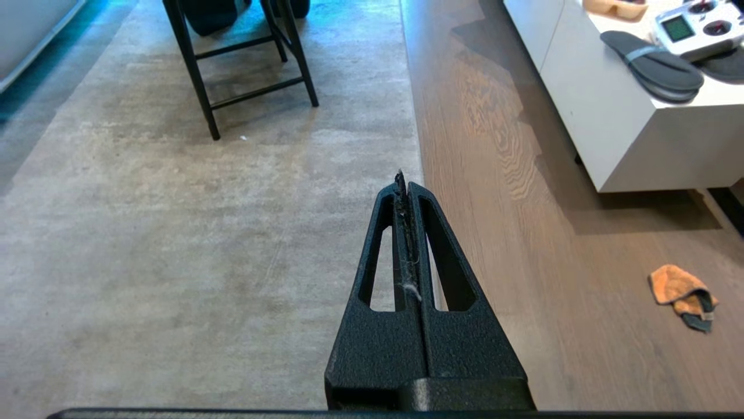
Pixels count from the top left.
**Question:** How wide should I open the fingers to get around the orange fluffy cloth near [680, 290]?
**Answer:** 9.9cm.

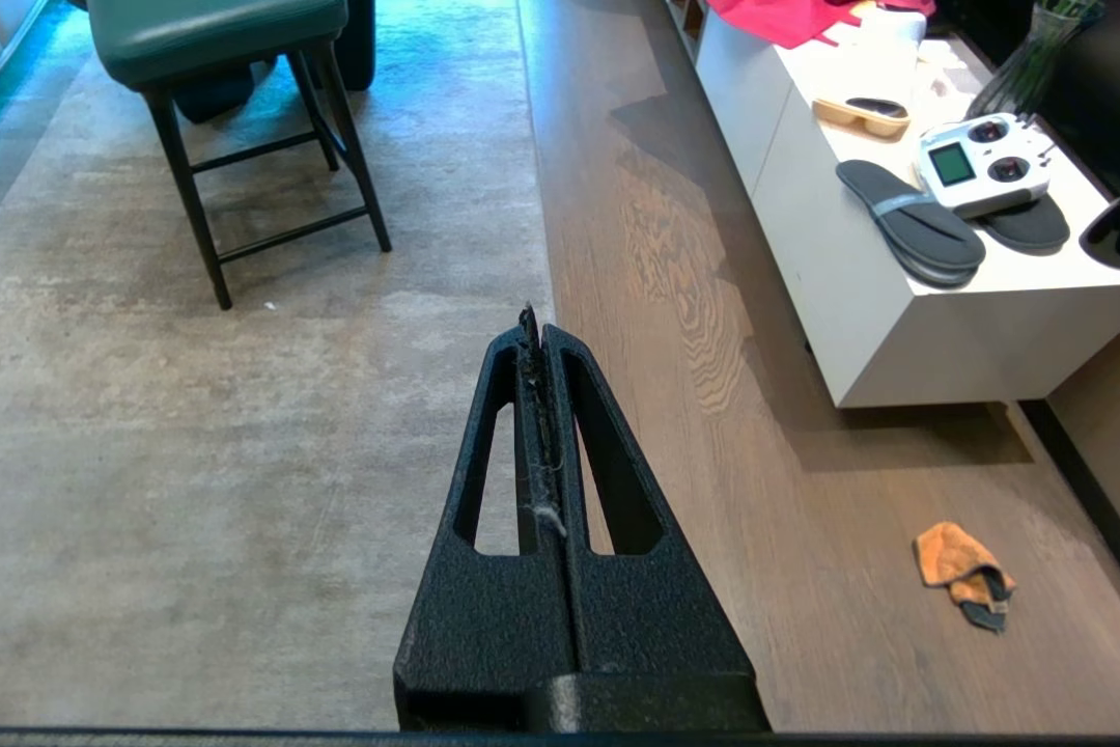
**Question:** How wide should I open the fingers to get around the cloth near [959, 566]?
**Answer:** 9.6cm.

